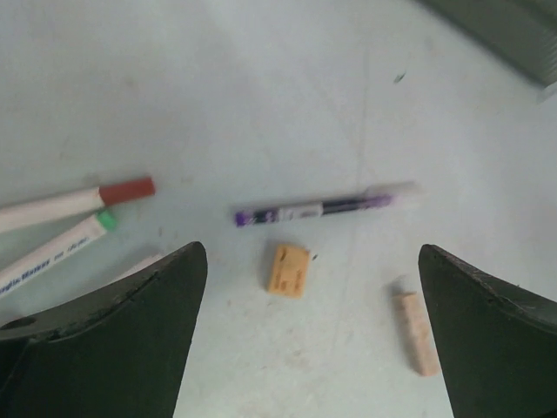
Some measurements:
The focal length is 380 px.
1. Along whichever side is longest, how long is the small tan block @ column 292, row 256? (Unit: millimeters)
32
2. How wide must the gripper open to fit around the small tan block @ column 292, row 256? (Unit: millimeters)
22
